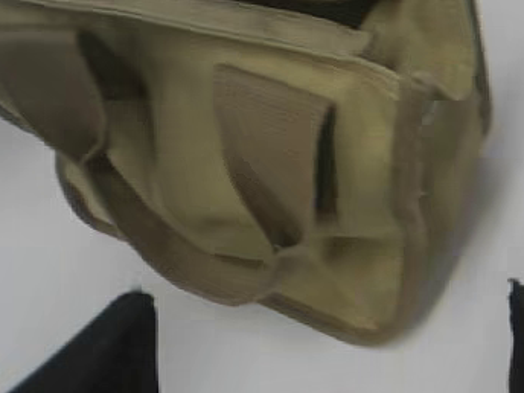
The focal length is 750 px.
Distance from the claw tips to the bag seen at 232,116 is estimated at 7.8 inches.
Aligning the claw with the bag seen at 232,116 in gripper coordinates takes 1.5 inches left and 1.0 inches down.
